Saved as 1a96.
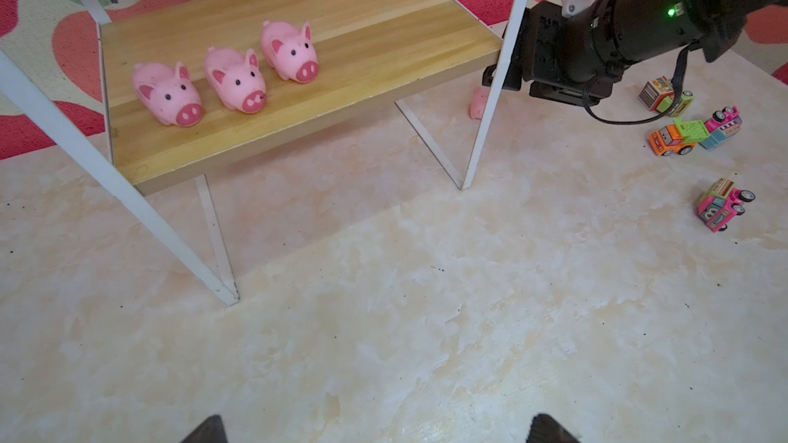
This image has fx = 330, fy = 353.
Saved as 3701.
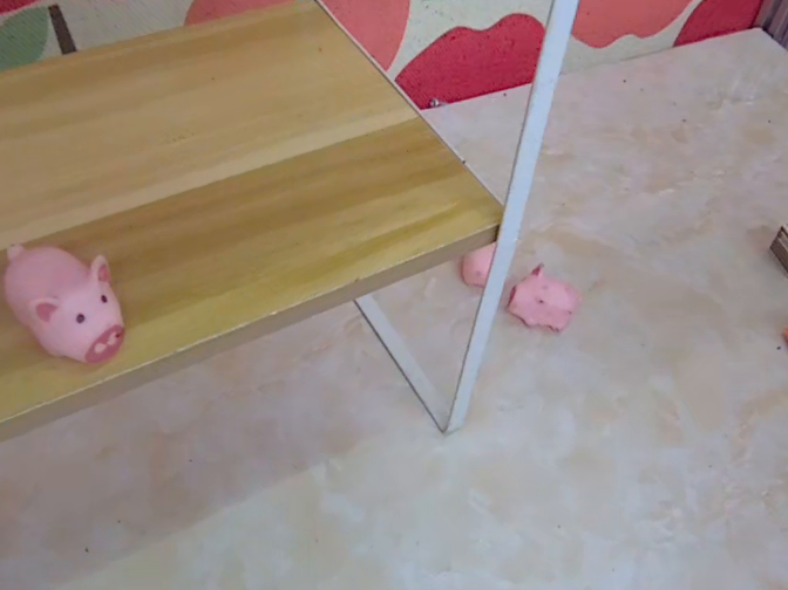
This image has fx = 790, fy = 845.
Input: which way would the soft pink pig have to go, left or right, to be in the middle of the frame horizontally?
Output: Right
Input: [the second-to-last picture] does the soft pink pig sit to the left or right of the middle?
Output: Left
